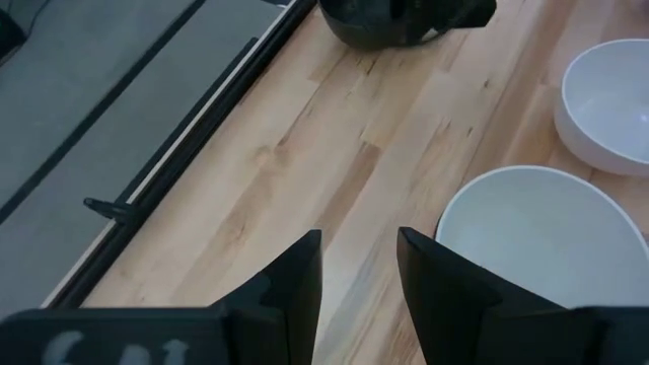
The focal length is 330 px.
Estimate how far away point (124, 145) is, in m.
1.596
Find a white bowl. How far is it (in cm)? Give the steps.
Pixel: (602, 105)
Endpoints: (601, 44), (601, 169)
Apparent size = 169 - 44 = 125 px
Actual size ~ 13.3 cm
Distance from the camera = focal length * actual size / apparent size = 330 * 13.3 / 125 = 35.1 cm
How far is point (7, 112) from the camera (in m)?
1.815
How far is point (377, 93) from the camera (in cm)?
45.3
